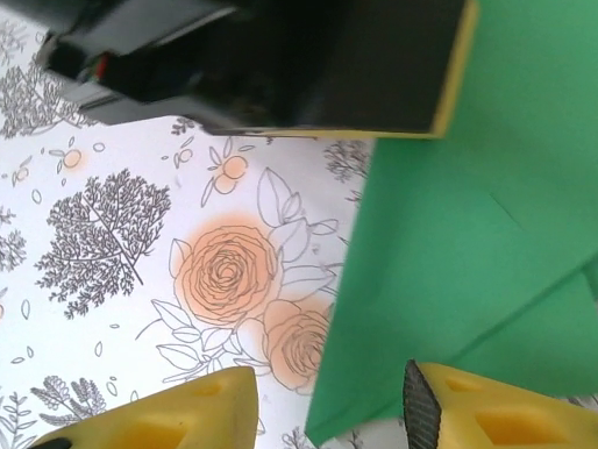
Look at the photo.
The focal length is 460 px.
The axial distance from the jaws to the creased bright green paper sheet seen at (x=493, y=229) is 52 mm.
To line the gripper up with the creased bright green paper sheet seen at (x=493, y=229), it should move 49 mm right and 9 mm up.
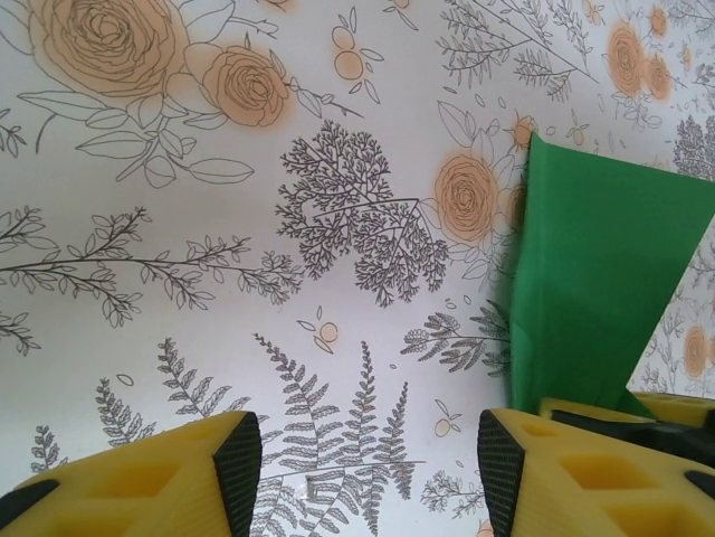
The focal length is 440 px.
The axial distance from the jaws to the green sheet seen at (x=615, y=228) is 130 mm.
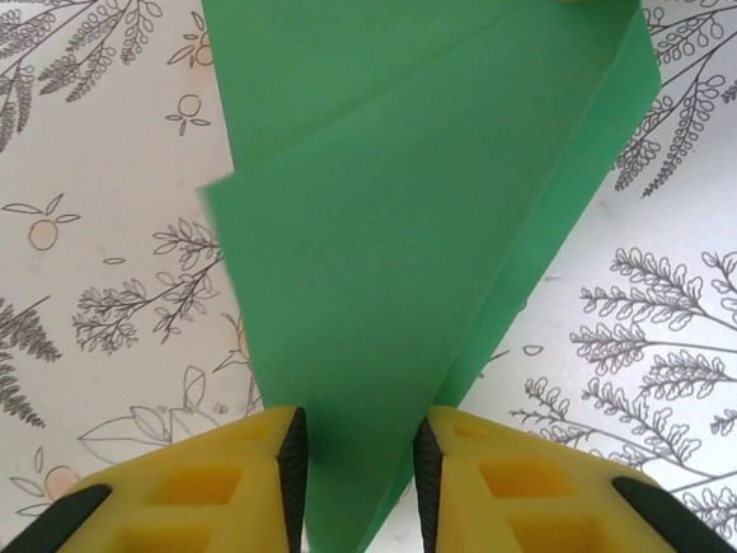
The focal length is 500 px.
The axial distance from the jaws to the green sheet seen at (x=409, y=85) is 42 mm.
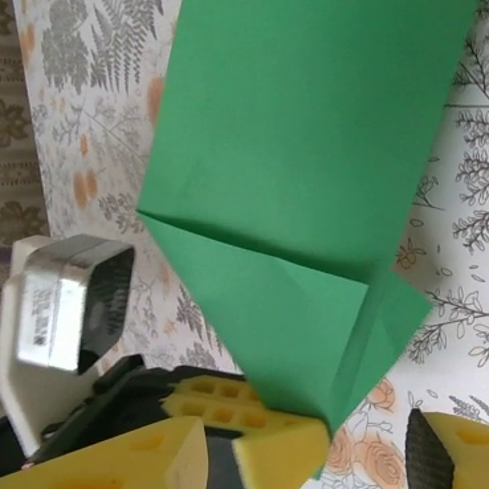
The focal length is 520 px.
The axial distance from the jaws to the creased bright green paper sheet seen at (x=318, y=41) is 101 mm.
